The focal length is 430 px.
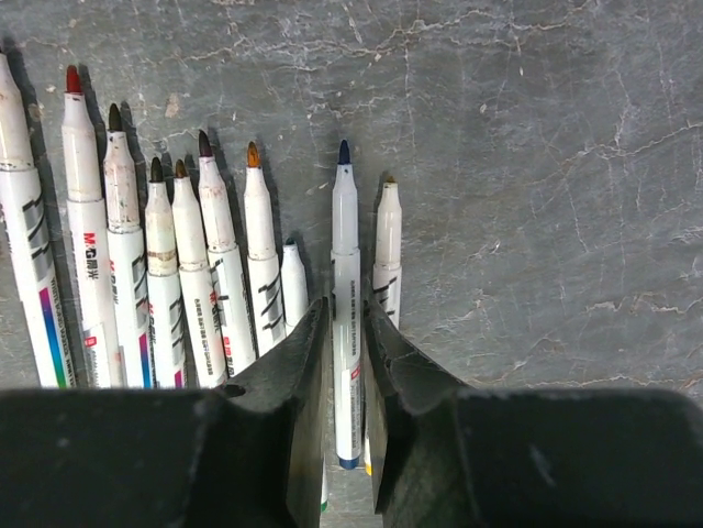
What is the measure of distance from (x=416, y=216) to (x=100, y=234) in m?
0.10

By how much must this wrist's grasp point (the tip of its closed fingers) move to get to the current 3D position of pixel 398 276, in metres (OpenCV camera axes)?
(0.018, -0.013, 0.001)

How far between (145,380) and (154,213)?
0.06 metres

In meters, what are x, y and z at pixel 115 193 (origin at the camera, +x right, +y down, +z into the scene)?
(-0.068, -0.021, 0.123)

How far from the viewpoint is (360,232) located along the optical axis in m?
0.15

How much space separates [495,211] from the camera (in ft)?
0.50

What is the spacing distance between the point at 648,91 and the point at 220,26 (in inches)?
5.49

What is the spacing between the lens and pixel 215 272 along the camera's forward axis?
0.450ft

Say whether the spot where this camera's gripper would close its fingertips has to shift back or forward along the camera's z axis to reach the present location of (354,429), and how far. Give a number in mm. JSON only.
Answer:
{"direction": "forward", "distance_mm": 24}

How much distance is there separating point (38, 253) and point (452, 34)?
14.0 centimetres

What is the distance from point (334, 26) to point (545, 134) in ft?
0.26

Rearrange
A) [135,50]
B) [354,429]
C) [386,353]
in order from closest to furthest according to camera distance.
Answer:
[386,353] → [135,50] → [354,429]

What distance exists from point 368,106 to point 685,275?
0.504 ft

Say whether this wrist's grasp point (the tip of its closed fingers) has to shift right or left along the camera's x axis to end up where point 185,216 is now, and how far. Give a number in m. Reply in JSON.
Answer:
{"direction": "left", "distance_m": 0.048}

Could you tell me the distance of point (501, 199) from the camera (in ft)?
0.50

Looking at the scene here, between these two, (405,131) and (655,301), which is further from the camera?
(655,301)

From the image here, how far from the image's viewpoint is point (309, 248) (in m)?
0.15

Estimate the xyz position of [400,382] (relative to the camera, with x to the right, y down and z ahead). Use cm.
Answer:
(0.9, 2.2, 8.0)

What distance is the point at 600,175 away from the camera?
0.504ft

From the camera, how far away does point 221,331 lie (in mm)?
150

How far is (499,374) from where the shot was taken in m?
0.19

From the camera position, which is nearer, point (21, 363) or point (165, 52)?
point (165, 52)

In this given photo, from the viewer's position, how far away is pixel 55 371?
0.467 ft

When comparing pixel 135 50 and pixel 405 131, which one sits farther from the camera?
pixel 405 131

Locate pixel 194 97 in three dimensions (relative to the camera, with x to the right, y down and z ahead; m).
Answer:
(-0.045, -0.049, 0.123)

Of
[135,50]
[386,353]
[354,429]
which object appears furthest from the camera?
[354,429]

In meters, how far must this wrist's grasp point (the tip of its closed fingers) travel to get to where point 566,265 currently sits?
0.09
